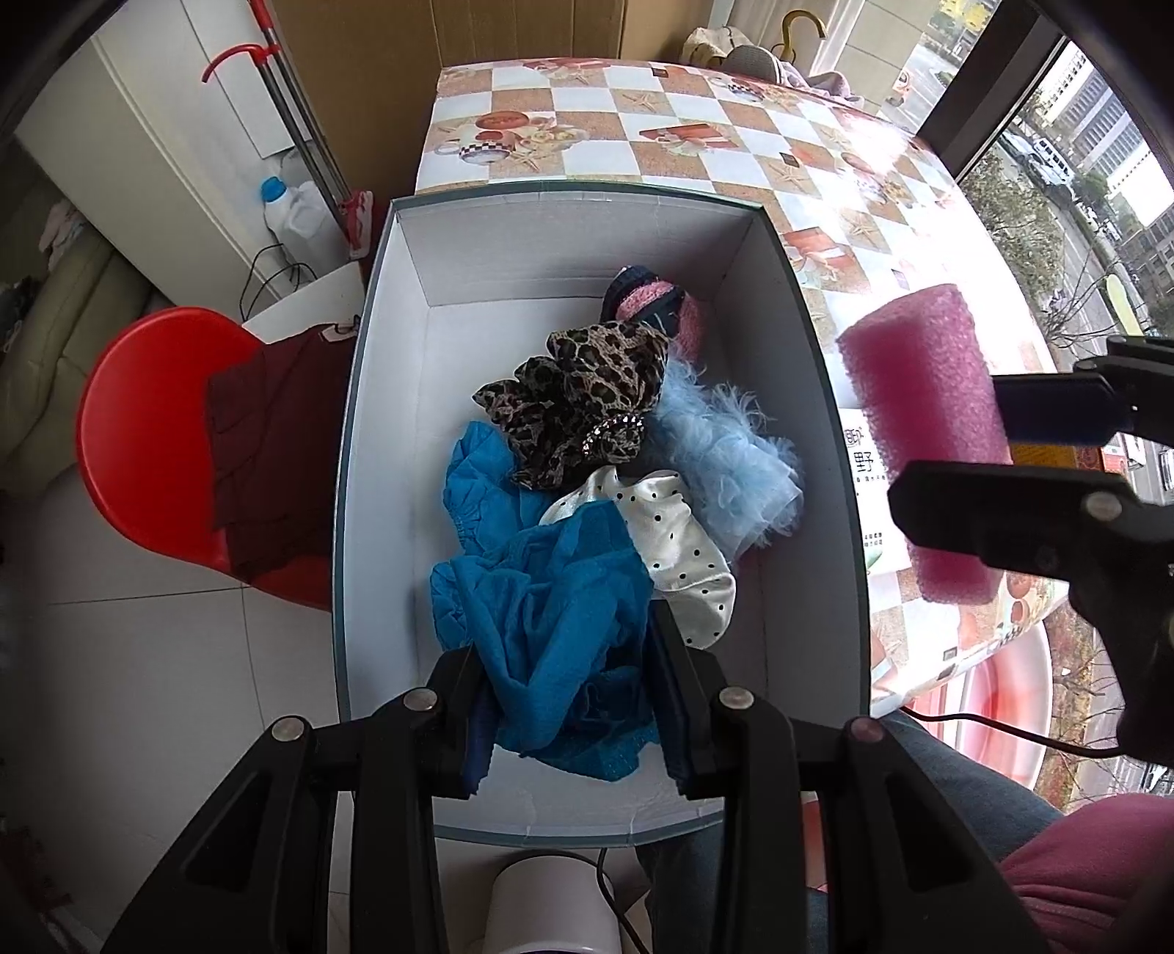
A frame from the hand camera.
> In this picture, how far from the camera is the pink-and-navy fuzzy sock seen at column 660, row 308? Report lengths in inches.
9.0 in or so.
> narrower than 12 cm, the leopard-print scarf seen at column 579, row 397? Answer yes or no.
yes
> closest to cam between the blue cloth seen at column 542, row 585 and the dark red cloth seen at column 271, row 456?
I'd say the blue cloth.
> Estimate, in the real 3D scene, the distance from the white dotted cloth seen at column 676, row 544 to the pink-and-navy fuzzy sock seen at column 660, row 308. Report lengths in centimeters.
The distance is about 13.0 cm.
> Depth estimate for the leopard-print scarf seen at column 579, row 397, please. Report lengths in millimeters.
That's 203 mm.
